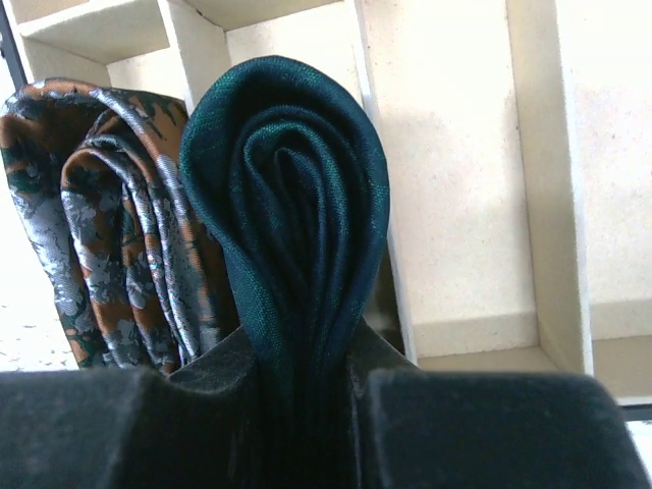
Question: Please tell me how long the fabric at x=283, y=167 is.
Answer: 6.5 centimeters.

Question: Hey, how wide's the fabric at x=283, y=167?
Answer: 3.9 centimeters.

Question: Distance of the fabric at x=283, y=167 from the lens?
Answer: 9.3 centimeters.

